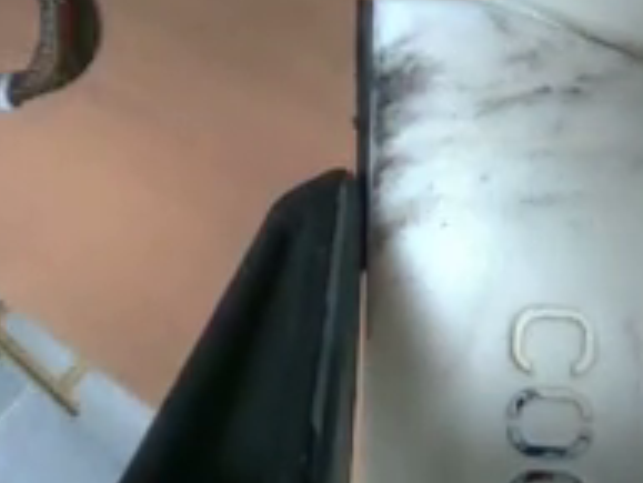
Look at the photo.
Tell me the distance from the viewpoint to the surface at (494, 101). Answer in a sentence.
It's 12.4 centimeters away.
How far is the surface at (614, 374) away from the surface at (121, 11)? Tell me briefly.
~59.8 centimeters
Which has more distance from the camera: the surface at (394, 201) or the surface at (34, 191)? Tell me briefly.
The surface at (34, 191).
